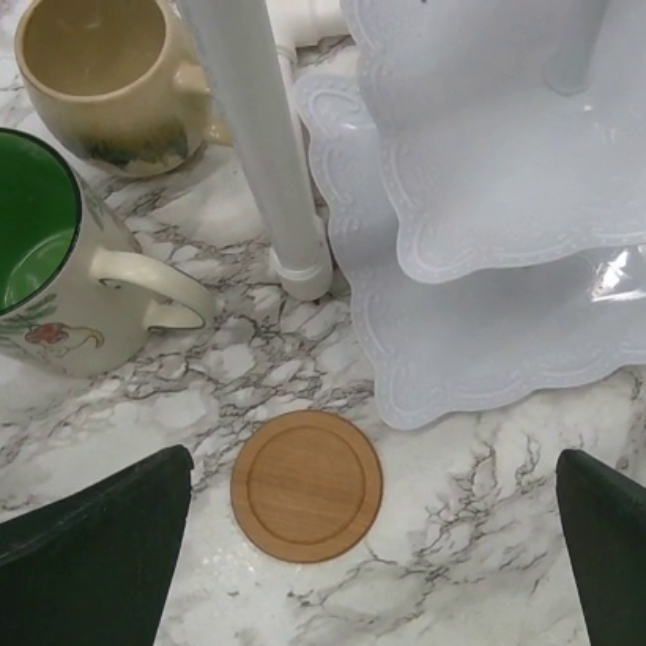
To reach the green-lined mug at x=11, y=259, the hand has to go left.
The lateral correction needed for the beige mug at x=109, y=70 is to the left.
Centering the tool tip on the round brown coaster at x=306, y=479 calls for a sideways translation of 49 mm to the left.
For the fingertips to be even with the round brown coaster at x=306, y=479, the arm must advance 112 mm.
